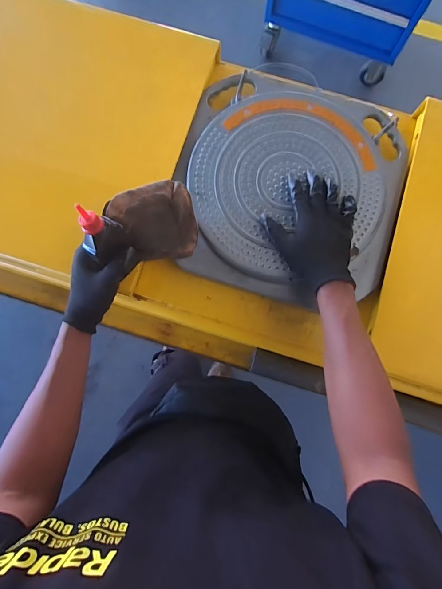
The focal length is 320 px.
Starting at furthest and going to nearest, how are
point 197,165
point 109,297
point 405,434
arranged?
point 197,165 > point 109,297 > point 405,434

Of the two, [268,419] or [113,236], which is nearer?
[113,236]

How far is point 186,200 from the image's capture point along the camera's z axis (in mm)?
502

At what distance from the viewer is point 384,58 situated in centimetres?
163.5

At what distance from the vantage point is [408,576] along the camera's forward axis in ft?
0.803

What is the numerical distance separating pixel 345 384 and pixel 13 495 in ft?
1.412

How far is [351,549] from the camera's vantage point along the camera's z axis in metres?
0.274

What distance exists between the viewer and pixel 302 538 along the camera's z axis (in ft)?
0.914

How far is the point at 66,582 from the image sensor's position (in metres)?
0.215

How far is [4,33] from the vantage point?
0.606 meters

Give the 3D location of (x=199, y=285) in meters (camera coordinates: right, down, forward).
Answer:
(-0.038, -0.016, 0.576)

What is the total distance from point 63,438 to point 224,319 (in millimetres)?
300

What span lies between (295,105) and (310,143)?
0.266 feet

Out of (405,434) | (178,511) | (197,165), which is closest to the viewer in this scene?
(178,511)

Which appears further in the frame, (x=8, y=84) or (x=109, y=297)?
(x=8, y=84)

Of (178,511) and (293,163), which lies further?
(293,163)

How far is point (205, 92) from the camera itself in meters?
0.604

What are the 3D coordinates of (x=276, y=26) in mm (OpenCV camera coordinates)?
(286, -1376, 1660)

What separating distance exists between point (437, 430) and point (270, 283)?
45.4 centimetres

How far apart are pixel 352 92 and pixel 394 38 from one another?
30.2 centimetres

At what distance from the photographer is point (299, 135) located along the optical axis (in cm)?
56.7

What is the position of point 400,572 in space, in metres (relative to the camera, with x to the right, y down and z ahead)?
(0.138, 0.215, 0.250)

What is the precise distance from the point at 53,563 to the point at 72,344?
11.09 inches
